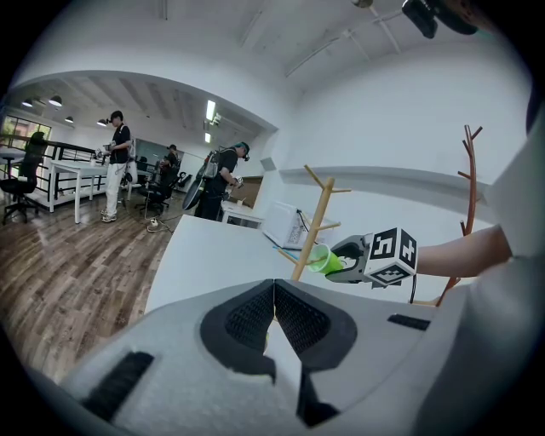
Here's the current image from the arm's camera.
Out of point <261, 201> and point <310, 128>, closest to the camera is point <310, 128>.
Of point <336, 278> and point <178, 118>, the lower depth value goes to point <336, 278>.
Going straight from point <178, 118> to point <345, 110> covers 5.77 m.
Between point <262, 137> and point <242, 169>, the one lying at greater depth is point <242, 169>.
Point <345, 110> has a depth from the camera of 1.03 m.
